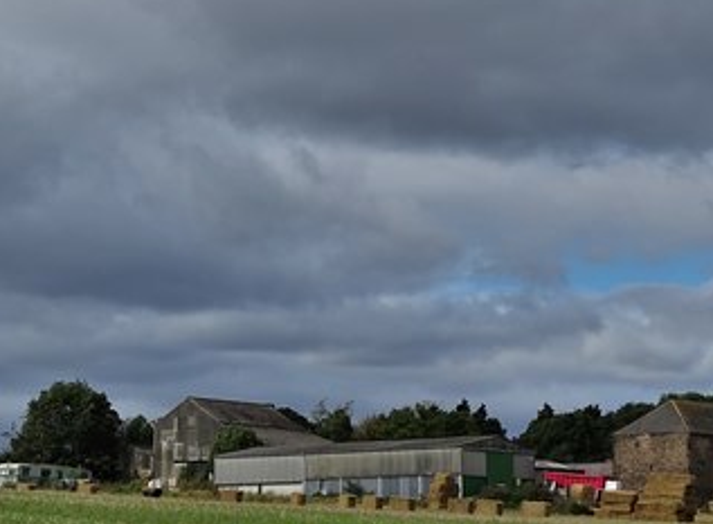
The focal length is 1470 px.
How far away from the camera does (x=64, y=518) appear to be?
160 feet

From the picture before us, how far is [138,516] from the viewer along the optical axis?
55144 millimetres

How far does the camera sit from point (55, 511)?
56246 mm

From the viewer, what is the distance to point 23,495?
79.8 m

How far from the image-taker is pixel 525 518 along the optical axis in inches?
2997

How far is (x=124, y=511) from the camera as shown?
197ft

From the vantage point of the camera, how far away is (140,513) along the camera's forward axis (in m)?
57.8
